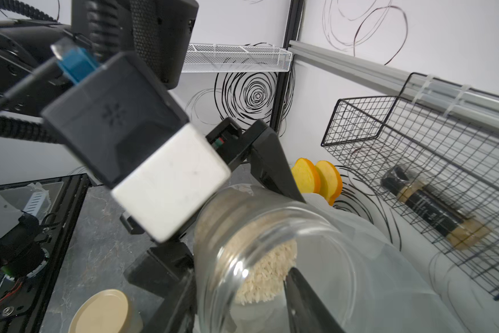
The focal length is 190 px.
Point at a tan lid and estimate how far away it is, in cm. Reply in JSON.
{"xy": [100, 321], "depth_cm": 29.6}
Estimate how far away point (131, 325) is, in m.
0.323
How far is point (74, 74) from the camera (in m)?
0.062
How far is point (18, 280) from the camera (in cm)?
41.0
